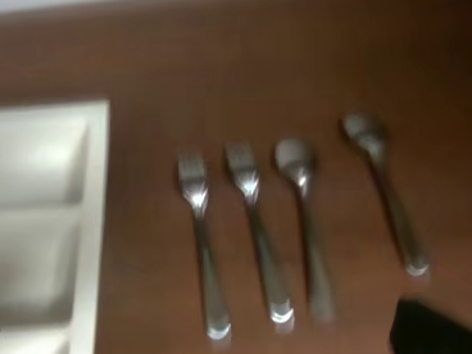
The gripper's remaining advance to be level with the spoon at x=316, y=272 is twenty-three centimetres.
To line the gripper up with the spoon at x=316, y=272, it needs to move eleven centimetres to the right.
